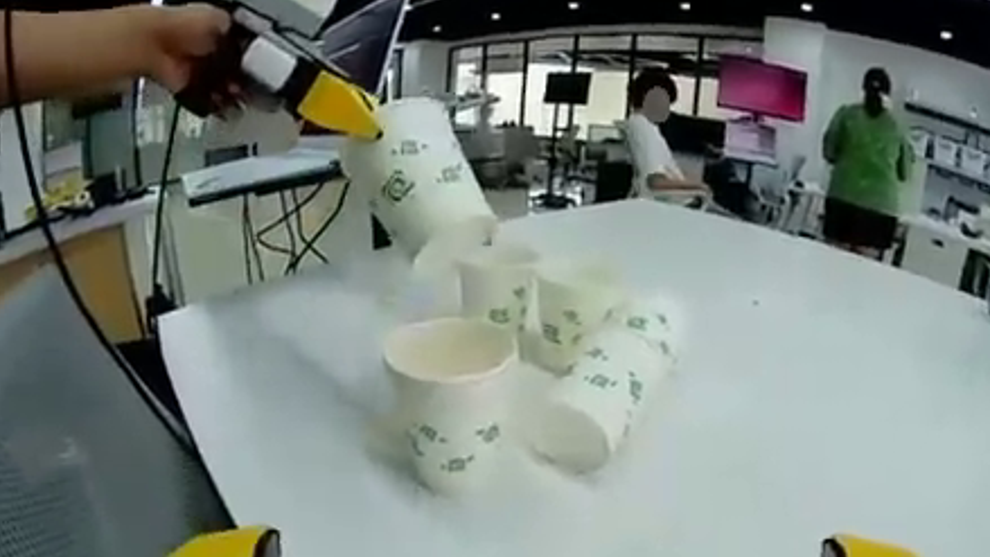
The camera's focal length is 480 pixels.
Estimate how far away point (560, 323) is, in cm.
38.6
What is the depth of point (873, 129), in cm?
180.5
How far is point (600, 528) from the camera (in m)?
0.252
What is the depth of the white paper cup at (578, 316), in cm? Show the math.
Actual size ≈ 5.6 cm
Endpoints: (540, 316), (607, 316)
Size in pixels = 607 - 540 = 67 px
Depth = focal length × actual size / size in pixels = 480 × 5.6 / 67 = 40.1 cm
